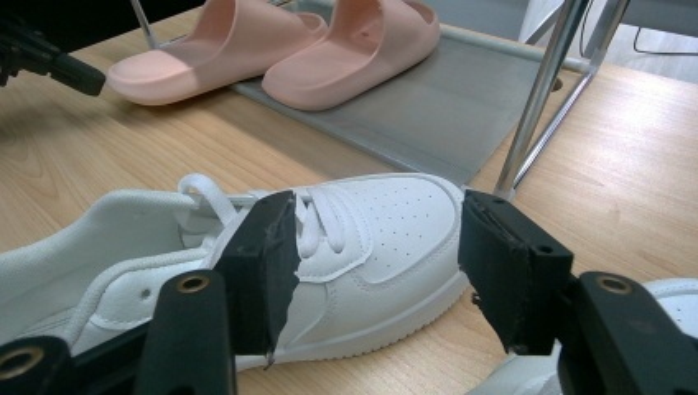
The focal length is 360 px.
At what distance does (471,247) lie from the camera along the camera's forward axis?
0.316 feet

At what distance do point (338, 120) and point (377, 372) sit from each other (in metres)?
0.23

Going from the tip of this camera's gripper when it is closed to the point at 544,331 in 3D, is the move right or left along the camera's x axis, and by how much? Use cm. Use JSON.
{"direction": "right", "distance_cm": 3.2}

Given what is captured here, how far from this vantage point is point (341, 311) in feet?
0.56

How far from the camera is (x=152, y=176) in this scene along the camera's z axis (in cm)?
31.5

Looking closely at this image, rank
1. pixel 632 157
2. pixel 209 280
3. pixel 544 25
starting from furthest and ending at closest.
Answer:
pixel 544 25
pixel 632 157
pixel 209 280

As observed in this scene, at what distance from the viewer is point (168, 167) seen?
1.060 feet

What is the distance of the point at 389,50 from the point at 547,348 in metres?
0.36

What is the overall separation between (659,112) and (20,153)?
2.034ft

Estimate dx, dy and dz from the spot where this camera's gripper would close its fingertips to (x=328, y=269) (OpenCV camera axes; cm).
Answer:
(-1.8, 2.6, 5.0)

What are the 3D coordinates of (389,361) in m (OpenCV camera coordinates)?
(0.023, 0.092, 0.200)

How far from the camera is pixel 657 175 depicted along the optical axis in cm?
28.8

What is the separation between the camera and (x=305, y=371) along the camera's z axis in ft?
0.65

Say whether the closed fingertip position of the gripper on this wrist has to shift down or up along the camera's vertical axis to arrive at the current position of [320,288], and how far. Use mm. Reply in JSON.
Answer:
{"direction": "down", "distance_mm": 35}

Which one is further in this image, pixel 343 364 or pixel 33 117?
pixel 33 117

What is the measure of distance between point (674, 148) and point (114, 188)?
484mm

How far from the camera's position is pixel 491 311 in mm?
86

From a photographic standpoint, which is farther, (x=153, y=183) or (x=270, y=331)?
(x=153, y=183)

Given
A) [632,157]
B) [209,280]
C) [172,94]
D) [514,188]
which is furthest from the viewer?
[172,94]

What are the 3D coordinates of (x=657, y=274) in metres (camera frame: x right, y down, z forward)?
(0.200, 0.050, 0.230)

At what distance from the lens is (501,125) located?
33.7 cm

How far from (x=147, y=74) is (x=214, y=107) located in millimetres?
71

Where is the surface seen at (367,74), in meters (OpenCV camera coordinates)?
(0.020, -0.126, 0.370)

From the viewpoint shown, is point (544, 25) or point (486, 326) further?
point (544, 25)

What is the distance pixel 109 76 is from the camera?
1.194 feet

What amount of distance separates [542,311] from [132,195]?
0.16m

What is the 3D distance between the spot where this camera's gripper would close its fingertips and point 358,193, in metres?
0.09
